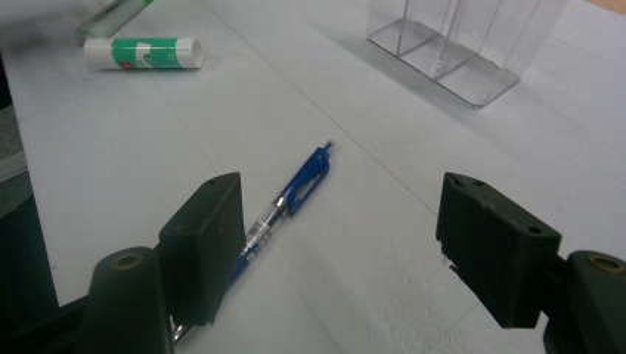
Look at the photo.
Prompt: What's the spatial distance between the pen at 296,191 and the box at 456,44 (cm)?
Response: Around 15.4 centimeters

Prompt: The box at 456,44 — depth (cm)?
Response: Around 22.5 centimeters

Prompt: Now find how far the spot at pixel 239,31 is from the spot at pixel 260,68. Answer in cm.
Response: Around 6.5 centimeters

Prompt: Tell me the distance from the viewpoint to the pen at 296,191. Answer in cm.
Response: Around 19.7 centimeters

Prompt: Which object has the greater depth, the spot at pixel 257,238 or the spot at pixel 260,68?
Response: The spot at pixel 260,68

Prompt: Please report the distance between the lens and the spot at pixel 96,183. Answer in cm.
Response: Around 21.7 centimeters

